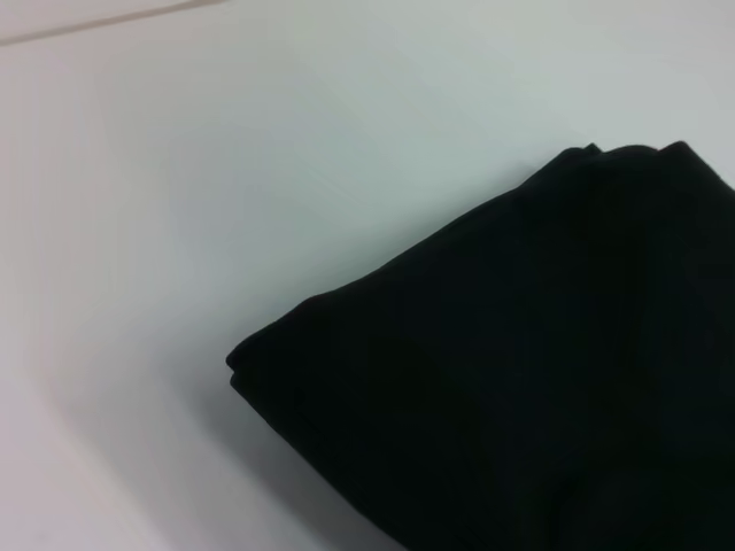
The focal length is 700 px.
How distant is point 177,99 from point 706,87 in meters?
0.346

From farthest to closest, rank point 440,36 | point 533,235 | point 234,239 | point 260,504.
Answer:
point 440,36, point 533,235, point 234,239, point 260,504

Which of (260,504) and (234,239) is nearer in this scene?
(260,504)

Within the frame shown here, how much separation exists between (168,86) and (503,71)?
0.616ft

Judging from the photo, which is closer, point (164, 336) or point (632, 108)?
point (164, 336)

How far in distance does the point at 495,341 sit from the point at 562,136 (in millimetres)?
156

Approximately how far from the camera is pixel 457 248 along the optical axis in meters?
0.287

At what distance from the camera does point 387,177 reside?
1.015 ft

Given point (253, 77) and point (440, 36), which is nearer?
point (253, 77)

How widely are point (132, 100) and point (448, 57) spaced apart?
0.174 m

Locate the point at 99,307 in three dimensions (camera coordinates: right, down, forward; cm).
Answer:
(-8.5, 0.9, 22.9)

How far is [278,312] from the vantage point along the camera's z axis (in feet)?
0.823

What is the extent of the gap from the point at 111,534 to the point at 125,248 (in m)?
0.097

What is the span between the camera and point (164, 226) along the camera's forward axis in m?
0.255

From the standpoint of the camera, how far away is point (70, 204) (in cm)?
24.7

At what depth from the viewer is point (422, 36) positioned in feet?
1.248

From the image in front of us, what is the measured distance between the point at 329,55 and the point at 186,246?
0.141 metres

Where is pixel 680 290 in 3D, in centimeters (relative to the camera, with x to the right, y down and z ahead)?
(13.8, 0.4, 30.4)

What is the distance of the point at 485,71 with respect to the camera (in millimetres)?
382

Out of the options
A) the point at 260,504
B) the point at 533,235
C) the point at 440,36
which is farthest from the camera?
the point at 440,36

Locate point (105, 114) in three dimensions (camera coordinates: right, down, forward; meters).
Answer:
(-0.099, -0.065, 0.275)

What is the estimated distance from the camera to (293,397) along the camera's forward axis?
0.757 ft

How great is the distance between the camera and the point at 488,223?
0.994ft
